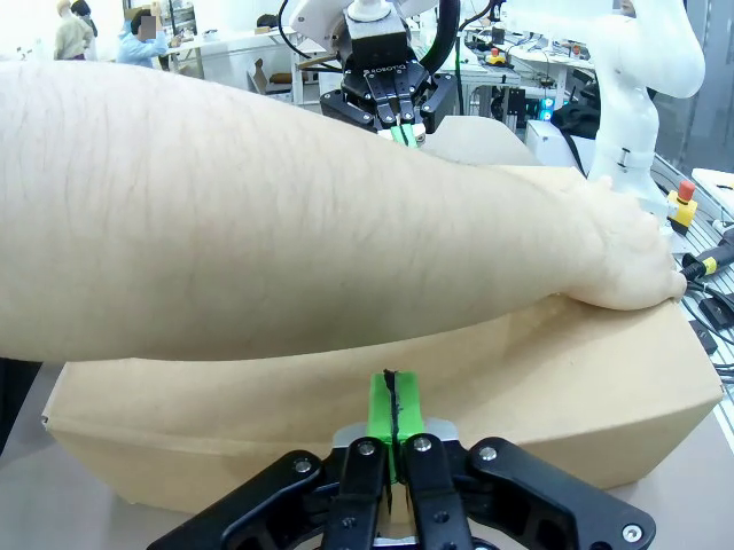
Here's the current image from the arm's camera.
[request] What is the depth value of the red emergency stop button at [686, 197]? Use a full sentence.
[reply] The camera depth at the red emergency stop button at [686, 197] is 660 millimetres.
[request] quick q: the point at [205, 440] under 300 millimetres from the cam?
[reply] yes
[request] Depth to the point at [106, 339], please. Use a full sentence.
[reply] The camera is separated from the point at [106, 339] by 97 millimetres.
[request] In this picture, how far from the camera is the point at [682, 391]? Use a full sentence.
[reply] The camera is separated from the point at [682, 391] by 156 millimetres.
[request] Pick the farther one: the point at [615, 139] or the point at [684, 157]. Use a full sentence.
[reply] As for the point at [615, 139] and the point at [684, 157], the farther away is the point at [684, 157].
